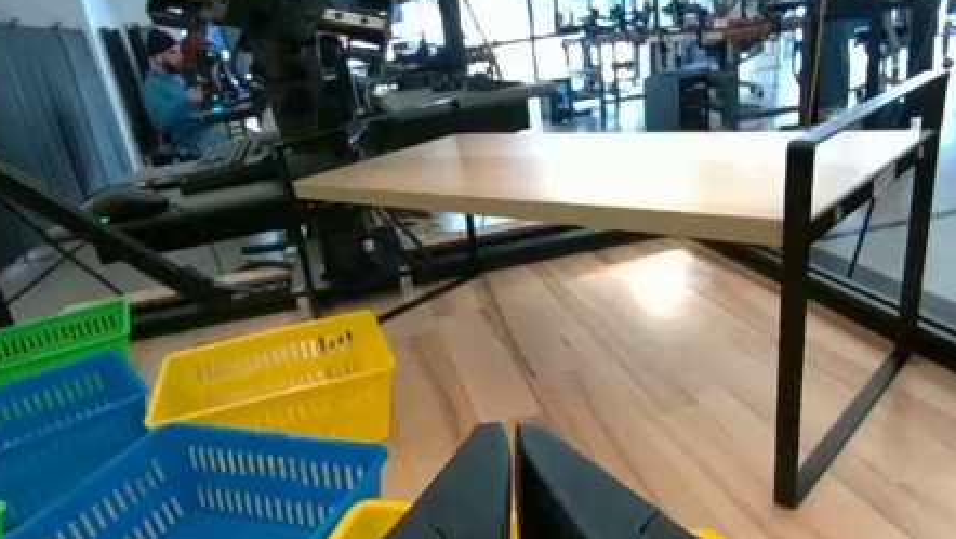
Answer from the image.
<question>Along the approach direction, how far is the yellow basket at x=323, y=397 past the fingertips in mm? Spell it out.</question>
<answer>two hundred eighty-four millimetres</answer>
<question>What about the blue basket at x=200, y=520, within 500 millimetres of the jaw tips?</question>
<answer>yep</answer>
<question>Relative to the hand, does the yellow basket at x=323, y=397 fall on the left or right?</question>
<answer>left</answer>
